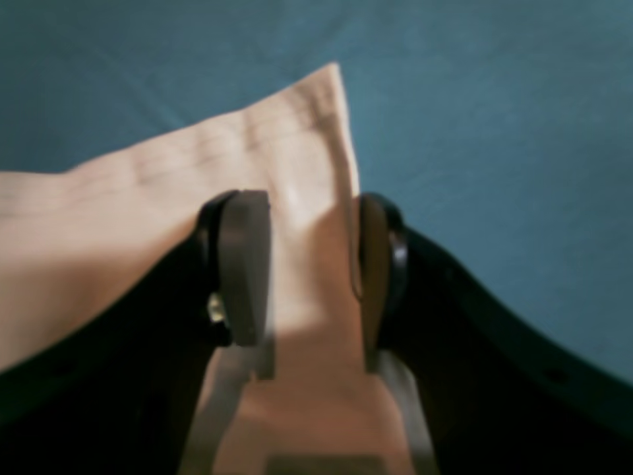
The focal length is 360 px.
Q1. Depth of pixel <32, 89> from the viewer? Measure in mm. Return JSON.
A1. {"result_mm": 153}

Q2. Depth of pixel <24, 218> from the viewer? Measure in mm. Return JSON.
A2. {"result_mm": 146}

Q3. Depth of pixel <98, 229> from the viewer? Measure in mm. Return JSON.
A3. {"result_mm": 139}

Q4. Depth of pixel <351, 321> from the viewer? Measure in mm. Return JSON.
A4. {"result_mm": 105}

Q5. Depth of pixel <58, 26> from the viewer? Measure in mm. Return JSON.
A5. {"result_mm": 152}

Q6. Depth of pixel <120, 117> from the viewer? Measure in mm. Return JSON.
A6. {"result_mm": 140}

